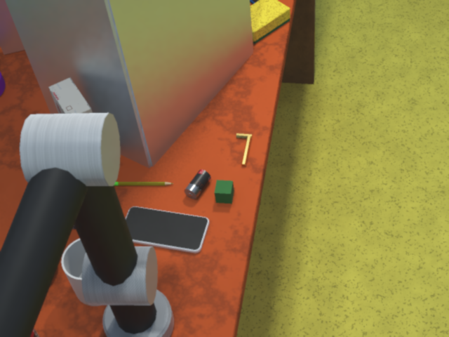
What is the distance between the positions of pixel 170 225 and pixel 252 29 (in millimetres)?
495

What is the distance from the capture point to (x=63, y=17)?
1.106 m

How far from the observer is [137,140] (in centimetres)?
125.6

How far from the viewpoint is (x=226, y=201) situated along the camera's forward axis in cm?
123.5

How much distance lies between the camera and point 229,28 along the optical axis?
4.437 feet

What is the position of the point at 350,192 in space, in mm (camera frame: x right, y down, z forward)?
(367, 71, 2052)

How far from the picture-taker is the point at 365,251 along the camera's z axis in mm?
1922

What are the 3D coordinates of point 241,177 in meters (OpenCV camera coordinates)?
(0.031, 0.017, 1.272)

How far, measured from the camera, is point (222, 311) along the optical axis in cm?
110.6

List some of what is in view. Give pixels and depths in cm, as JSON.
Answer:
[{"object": "cube", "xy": [224, 192], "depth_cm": 121.8}, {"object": "pencil", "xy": [141, 183], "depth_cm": 127.6}]

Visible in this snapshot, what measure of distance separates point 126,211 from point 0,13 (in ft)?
1.782

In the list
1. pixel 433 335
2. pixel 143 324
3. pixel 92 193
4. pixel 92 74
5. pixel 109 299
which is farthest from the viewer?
pixel 433 335

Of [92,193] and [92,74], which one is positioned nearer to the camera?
[92,193]

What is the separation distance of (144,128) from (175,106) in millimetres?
91

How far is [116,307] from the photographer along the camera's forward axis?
0.998 m

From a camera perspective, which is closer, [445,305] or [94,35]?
[94,35]

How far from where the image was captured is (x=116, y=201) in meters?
0.848

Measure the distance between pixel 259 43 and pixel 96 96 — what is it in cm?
42.8
